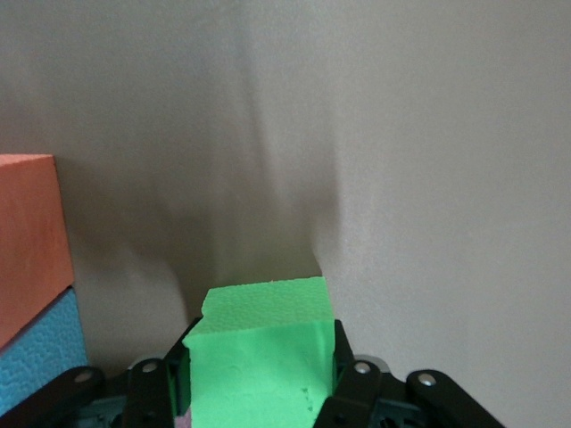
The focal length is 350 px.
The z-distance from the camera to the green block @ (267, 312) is 5.4 in.
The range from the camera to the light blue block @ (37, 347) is 5.5 in.
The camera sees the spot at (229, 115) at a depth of 6.2 in.
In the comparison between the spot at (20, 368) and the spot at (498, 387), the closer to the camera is the spot at (20, 368).
